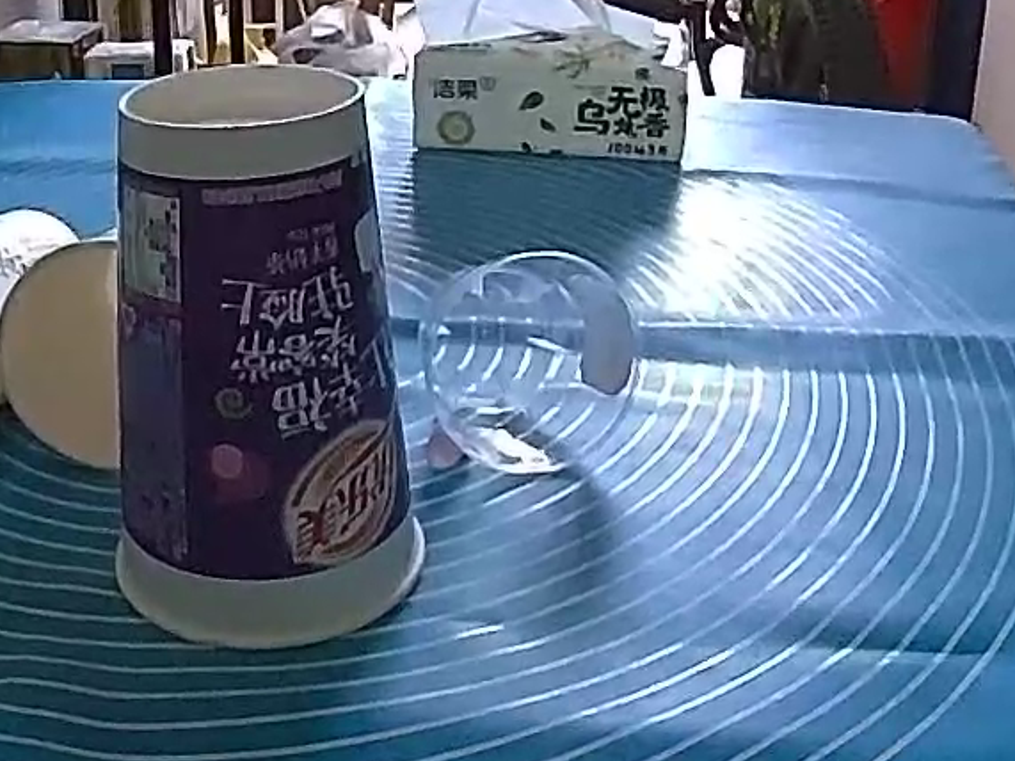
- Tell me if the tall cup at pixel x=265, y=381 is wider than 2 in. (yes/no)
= yes
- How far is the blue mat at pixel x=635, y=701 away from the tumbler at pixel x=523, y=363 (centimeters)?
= 16.4
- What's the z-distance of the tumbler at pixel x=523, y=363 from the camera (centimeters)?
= 43.4
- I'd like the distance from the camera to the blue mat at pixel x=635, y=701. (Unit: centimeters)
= 29.8
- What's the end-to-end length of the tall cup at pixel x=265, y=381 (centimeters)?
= 13.6
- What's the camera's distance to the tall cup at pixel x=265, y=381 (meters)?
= 0.286
